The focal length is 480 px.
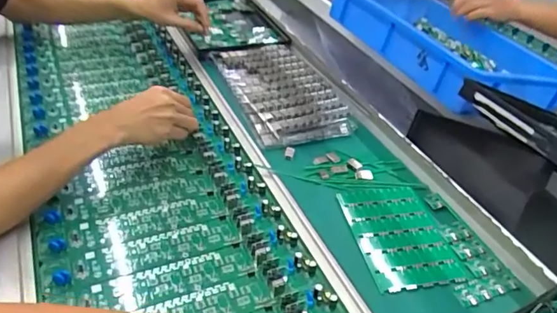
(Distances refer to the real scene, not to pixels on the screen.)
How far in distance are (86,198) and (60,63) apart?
40.6cm

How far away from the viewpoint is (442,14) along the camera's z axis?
113.4cm

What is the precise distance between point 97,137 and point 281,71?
1.295 feet

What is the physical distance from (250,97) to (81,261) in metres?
0.399

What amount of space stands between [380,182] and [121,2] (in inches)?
24.59

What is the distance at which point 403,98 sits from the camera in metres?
1.114

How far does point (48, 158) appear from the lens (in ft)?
1.924

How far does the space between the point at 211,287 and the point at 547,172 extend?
0.478m

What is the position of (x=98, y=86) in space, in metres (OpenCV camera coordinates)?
(-0.325, -0.128, 0.887)

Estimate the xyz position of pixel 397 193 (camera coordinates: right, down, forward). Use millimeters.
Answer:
(167, 52, 669)

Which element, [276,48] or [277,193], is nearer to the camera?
[277,193]

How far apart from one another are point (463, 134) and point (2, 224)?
24.79 inches

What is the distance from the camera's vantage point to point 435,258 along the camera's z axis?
1.899 feet

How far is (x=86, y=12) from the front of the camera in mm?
994

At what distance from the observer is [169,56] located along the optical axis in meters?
0.990

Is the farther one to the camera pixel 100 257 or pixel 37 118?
pixel 37 118

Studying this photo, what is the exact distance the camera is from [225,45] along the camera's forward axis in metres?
1.016

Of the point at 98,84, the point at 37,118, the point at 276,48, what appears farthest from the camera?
the point at 276,48

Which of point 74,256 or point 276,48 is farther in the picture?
point 276,48

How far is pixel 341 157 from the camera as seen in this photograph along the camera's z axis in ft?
2.420

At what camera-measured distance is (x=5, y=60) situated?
0.928 meters

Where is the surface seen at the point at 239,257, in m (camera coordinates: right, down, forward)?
(-0.046, 0.120, 0.576)

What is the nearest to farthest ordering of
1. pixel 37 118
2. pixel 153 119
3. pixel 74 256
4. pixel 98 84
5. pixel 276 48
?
pixel 74 256
pixel 153 119
pixel 37 118
pixel 98 84
pixel 276 48
